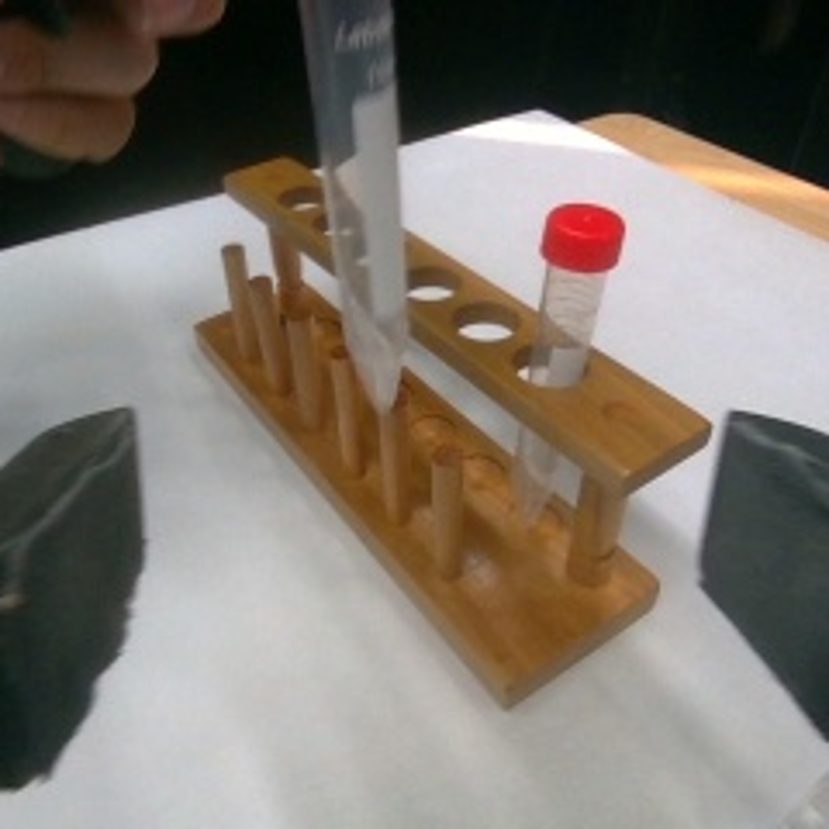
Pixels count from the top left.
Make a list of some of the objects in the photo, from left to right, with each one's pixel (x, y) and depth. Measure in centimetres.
1. wooden test tube rack: [426, 488], 28.8 cm
2. red-capped test tube: [582, 246], 19.5 cm

